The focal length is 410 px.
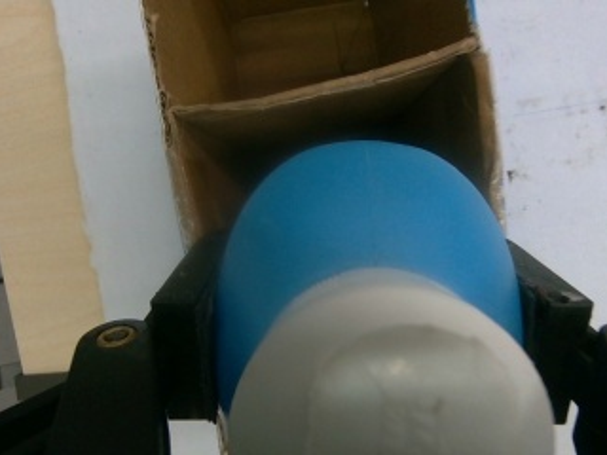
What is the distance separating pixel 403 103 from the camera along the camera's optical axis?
0.554 ft

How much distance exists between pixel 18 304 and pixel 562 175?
1.355 ft

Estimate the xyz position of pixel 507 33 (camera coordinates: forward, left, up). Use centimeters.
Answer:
(27.5, -13.8, 13.2)

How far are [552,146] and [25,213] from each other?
0.39 m

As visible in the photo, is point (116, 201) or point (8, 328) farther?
point (8, 328)

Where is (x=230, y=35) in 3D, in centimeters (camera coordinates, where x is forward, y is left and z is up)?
(27.7, 4.9, 13.0)

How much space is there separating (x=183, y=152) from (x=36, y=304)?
0.27 meters

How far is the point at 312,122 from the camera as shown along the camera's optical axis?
15.9cm

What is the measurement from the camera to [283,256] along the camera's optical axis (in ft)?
0.24

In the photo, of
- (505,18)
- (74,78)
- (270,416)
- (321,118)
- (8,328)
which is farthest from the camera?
(8,328)

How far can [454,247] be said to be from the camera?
0.07 meters

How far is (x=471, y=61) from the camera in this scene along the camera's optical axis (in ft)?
0.40

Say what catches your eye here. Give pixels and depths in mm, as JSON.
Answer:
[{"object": "white cap", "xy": [401, 370], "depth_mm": 51}]

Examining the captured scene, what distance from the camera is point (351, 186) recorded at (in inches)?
3.10

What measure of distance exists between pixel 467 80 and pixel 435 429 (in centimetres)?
11.0

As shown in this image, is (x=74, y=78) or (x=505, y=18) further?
(x=74, y=78)

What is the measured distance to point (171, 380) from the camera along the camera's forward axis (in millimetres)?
77

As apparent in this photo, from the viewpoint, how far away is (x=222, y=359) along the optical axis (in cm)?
7.8
